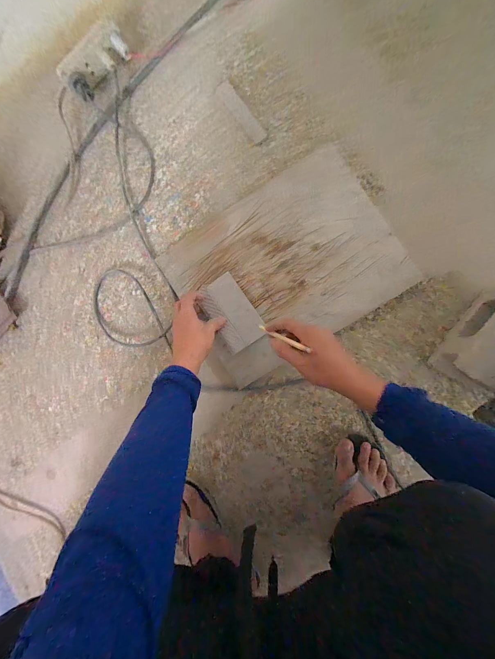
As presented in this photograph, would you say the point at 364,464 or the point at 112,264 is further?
the point at 112,264

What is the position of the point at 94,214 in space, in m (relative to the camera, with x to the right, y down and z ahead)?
(-0.350, -0.264, 0.573)

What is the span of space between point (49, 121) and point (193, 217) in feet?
1.389

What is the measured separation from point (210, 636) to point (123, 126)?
3.220 ft

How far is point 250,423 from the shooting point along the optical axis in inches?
21.40

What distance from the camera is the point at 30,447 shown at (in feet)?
1.972

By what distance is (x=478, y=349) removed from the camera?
42.9 centimetres

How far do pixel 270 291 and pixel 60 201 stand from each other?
535 millimetres

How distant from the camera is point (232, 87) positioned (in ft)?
1.767

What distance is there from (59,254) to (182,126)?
1.320 ft

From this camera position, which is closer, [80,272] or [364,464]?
[364,464]

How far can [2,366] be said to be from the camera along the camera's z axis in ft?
1.979

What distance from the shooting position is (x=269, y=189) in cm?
52.6

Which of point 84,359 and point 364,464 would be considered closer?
point 364,464

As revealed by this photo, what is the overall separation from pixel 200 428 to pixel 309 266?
41.6 cm

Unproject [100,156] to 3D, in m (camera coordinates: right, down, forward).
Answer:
(-0.333, -0.392, 0.568)

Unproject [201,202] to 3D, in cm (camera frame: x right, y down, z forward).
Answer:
(-10.0, -27.7, 55.1)

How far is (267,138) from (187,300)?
388 mm

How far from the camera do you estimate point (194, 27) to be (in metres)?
0.534

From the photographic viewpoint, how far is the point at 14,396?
0.598m

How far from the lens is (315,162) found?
1.690ft
